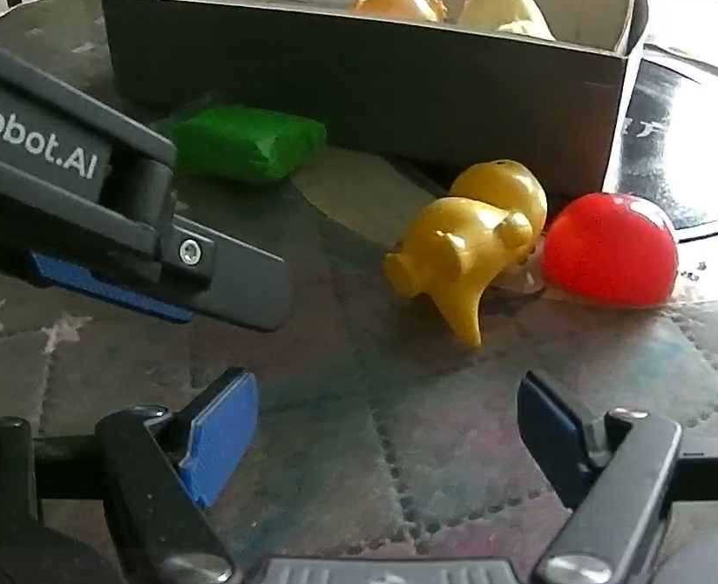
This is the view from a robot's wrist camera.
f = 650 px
Pixel (692, 315) sits 22cm from the camera.
Going straight from pixel (416, 308) to pixel (419, 402) covers 4cm.
Of pixel (419, 402) and pixel (563, 63), the camera is closer to pixel (419, 402).
The distance between the lens and pixel (416, 308) is 23cm.
Pixel (516, 346) and pixel (78, 469) differ in depth, and the closer of them is pixel (78, 469).
